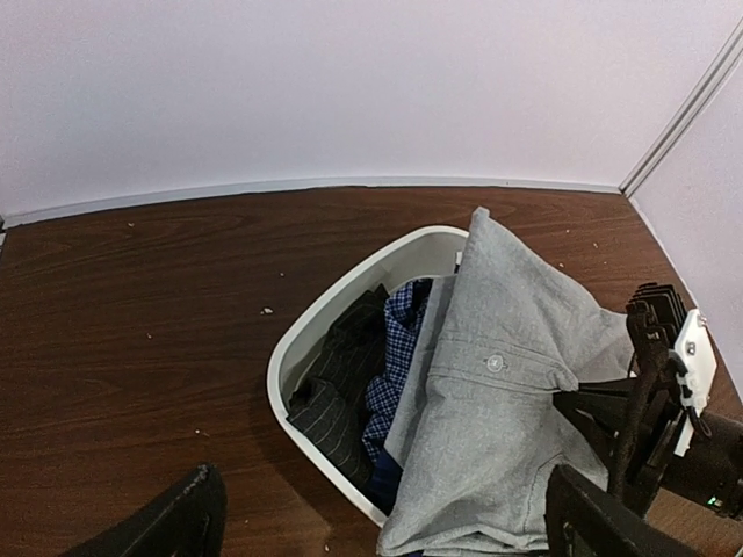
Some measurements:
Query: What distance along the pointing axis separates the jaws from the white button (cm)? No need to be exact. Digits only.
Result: 14
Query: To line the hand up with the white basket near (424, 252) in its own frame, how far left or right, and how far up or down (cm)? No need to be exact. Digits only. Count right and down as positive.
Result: 4, 5
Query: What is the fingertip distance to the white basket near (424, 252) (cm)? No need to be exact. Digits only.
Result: 33
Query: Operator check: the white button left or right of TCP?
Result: right
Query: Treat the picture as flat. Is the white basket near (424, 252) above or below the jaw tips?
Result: above
